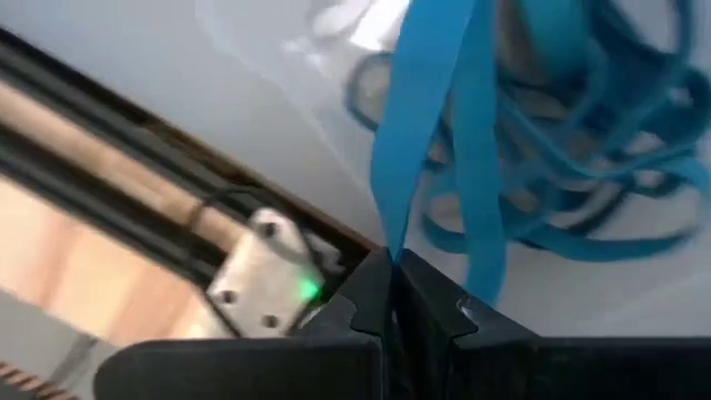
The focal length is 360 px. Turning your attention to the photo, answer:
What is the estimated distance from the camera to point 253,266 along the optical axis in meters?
0.21

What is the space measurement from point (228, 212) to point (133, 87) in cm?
9.0

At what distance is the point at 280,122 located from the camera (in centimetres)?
20.3

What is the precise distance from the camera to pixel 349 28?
182 mm

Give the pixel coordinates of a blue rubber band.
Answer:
(428, 132)

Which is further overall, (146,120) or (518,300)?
(518,300)

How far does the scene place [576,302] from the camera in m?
0.23

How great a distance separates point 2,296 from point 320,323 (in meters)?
0.34

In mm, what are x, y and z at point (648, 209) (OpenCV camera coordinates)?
(166, 3, 204)

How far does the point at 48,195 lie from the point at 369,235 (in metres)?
0.20

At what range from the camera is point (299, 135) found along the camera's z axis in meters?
0.20

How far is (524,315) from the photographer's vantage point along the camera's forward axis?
0.771 feet

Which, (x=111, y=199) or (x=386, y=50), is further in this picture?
(x=111, y=199)

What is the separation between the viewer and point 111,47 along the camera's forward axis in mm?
197

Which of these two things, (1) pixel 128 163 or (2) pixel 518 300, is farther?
(2) pixel 518 300

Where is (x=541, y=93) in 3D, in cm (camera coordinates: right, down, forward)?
(9.0, -5.4, 17.6)

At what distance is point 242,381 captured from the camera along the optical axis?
0.120ft

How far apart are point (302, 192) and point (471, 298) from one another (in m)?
0.16
